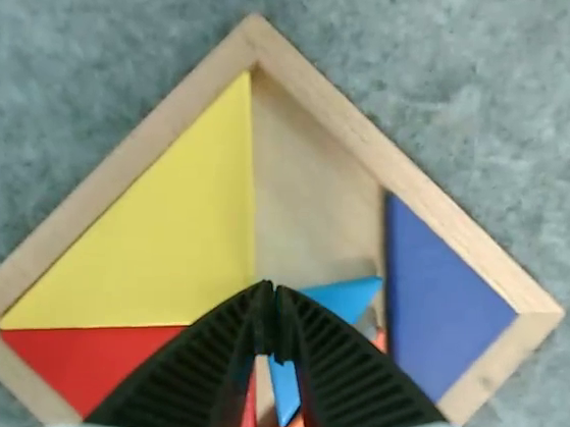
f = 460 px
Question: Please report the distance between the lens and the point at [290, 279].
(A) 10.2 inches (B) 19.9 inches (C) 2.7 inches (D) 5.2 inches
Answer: D

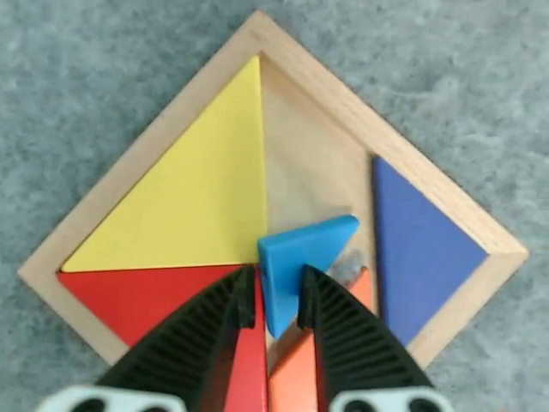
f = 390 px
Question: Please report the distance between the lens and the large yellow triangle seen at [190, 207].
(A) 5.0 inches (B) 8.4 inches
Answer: A

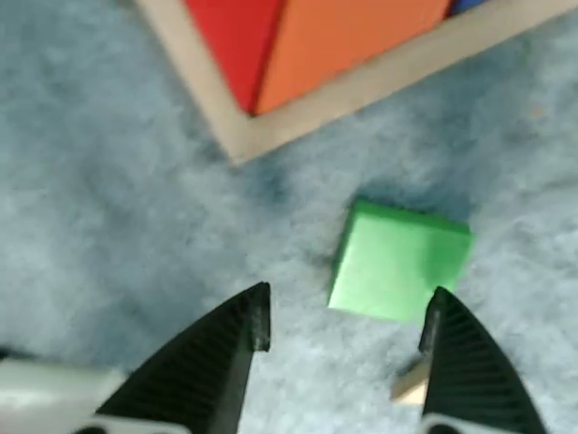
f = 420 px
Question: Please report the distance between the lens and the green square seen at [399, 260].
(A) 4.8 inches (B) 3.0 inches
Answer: A

